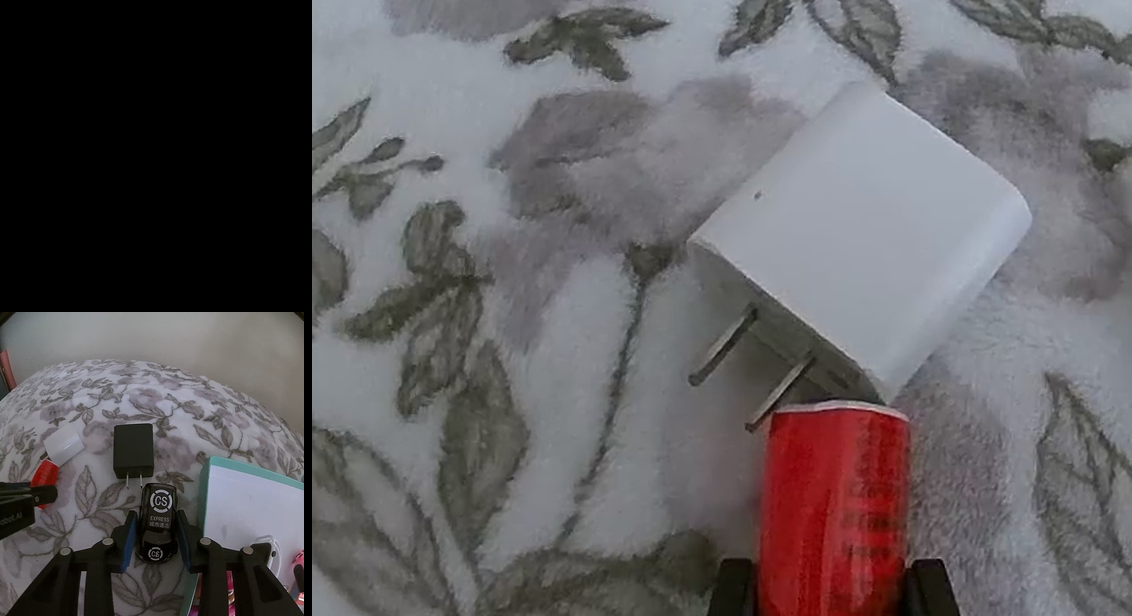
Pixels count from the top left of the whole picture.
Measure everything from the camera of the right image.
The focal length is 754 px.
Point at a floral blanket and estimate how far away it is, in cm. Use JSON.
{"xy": [339, 236], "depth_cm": 13.1}
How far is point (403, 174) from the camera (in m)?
0.135
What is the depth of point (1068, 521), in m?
0.131
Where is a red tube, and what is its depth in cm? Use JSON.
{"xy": [834, 604], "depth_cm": 10.4}
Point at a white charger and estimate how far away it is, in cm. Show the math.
Position in the image: (865, 236)
Opposite edges: (735, 191), (934, 350)
Apparent size = sqrt((934 - 735)^2 + (350 - 191)^2) = 255 px
Real size: about 3.9 cm
Distance = focal length * real size / apparent size = 754 * 3.9 / 255 = 11.5 cm
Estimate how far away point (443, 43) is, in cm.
14.4
